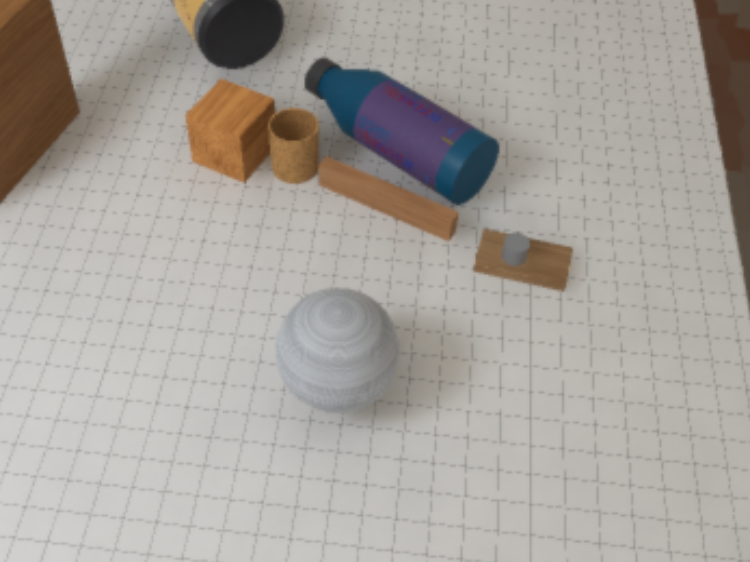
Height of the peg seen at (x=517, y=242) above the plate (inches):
0.6 inches
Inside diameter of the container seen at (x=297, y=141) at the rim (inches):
1.3 inches
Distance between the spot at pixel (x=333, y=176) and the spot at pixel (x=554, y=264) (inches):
6.7 inches
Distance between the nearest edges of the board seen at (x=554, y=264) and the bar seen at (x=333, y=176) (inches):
0.7 inches
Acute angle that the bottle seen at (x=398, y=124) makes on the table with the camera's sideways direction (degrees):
42°
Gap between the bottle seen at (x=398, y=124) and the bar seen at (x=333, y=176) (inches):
0.4 inches
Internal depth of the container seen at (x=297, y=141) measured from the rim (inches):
1.6 inches
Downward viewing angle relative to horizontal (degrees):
51°
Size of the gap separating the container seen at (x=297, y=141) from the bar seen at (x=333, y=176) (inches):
0.3 inches
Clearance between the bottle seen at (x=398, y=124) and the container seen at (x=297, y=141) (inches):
0.9 inches
